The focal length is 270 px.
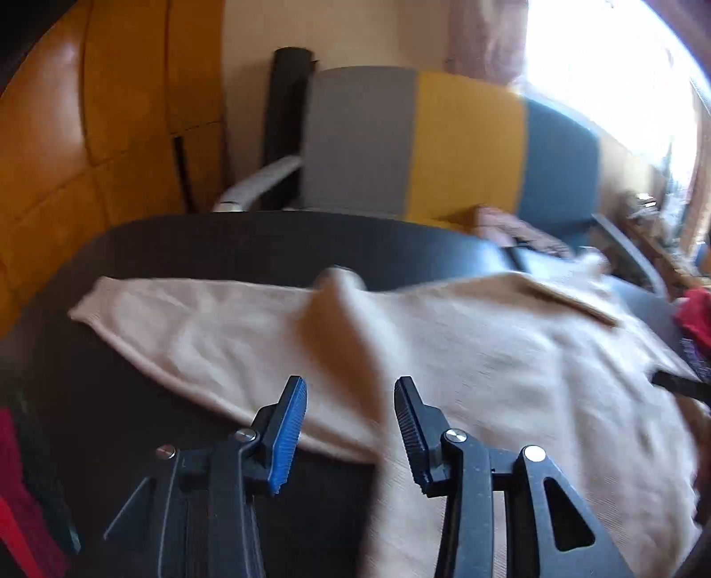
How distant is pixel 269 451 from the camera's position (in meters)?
0.07

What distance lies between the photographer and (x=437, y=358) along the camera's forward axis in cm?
20.2

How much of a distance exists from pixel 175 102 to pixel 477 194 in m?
1.16

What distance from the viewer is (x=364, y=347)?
19.6 centimetres

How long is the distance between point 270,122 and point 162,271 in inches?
33.34

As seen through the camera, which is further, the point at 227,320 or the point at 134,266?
the point at 134,266

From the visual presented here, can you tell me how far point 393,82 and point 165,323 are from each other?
93.0 cm

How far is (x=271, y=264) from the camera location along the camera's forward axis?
0.31 meters

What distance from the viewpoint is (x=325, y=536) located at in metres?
0.12

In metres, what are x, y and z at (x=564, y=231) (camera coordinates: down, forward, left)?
(-0.286, 0.773, -0.808)

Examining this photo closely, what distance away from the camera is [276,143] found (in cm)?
87.5

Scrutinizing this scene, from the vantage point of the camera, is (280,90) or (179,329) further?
(280,90)

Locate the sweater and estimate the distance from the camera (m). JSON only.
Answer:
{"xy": [466, 346], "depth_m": 0.209}

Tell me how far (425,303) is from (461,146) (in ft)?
2.54

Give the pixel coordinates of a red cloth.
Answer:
(695,319)

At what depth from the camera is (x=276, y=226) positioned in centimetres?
38.6

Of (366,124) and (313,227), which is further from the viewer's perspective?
(366,124)

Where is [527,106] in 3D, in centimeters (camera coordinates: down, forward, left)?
(-68.6, 59.5, -60.7)

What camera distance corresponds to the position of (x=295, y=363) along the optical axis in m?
0.20
